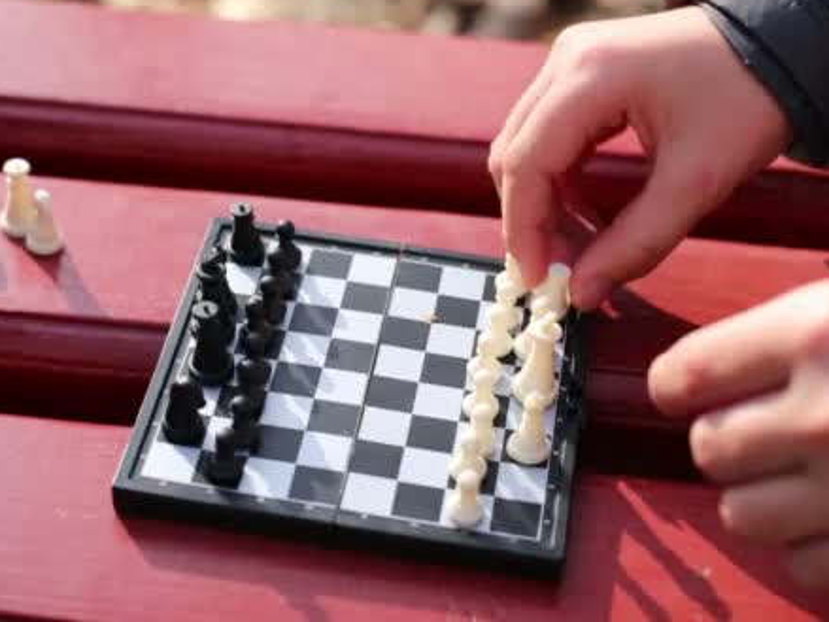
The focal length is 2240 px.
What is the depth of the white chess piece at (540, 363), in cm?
61.3
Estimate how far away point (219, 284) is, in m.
0.632
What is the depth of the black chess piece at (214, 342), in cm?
61.7
